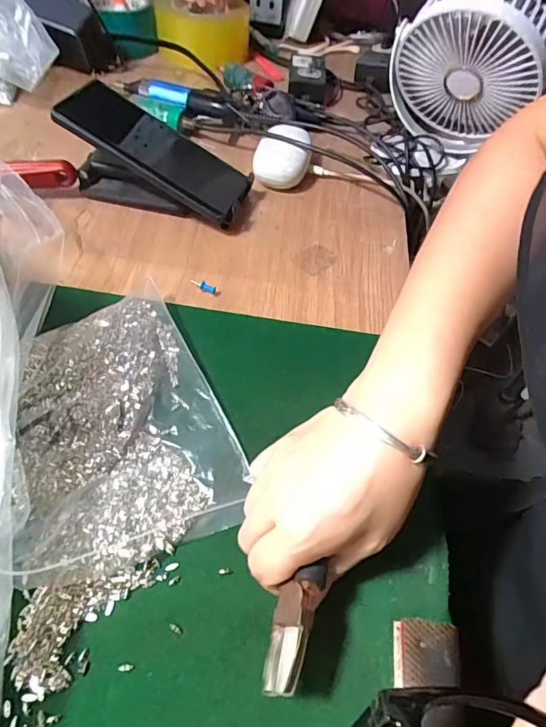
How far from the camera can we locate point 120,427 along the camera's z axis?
0.290 meters

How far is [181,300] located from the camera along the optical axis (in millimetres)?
378

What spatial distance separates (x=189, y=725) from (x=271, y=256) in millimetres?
336

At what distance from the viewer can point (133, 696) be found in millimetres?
220

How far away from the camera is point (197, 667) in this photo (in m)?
0.229

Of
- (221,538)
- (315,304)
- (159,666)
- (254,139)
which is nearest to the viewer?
(159,666)

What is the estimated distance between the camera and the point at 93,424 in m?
0.285

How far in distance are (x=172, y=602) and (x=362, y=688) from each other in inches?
4.07

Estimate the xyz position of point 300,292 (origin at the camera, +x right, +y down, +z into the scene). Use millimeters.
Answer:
(23, -60, 396)

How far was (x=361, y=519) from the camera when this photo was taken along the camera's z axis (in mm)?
209

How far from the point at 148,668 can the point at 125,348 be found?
18.8 centimetres

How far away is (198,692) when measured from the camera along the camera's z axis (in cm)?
22.3

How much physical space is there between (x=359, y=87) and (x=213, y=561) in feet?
2.105

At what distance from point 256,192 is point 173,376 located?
0.243 meters

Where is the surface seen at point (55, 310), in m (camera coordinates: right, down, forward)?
(-0.176, -0.043, 0.380)

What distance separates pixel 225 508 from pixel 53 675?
112 millimetres

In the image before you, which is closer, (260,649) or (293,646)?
(293,646)

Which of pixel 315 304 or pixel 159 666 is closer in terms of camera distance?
pixel 159 666

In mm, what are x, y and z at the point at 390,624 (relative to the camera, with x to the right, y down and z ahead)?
(62, 138, 247)

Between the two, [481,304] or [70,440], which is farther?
[70,440]

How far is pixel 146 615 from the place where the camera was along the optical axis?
241 mm

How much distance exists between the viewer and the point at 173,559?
0.258 m

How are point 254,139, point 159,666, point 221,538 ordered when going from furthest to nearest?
point 254,139 > point 221,538 > point 159,666
